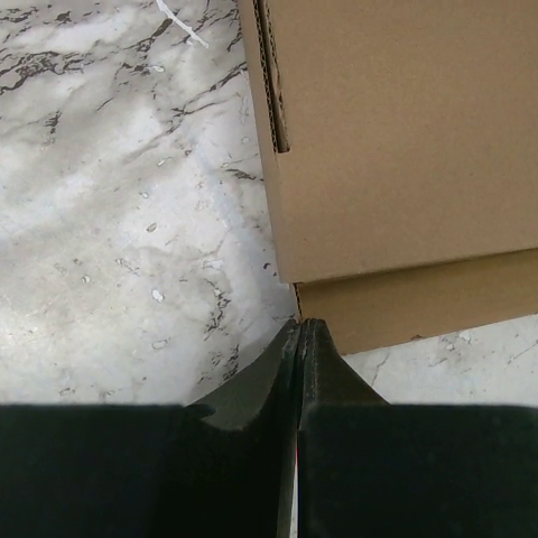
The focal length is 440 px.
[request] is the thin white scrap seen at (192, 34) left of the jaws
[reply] Yes.
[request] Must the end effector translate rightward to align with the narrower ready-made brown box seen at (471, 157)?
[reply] Yes.
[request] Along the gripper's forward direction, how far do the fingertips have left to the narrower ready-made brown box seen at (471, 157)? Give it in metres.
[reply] About 0.040 metres.
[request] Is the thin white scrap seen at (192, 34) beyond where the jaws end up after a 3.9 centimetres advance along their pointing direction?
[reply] Yes.
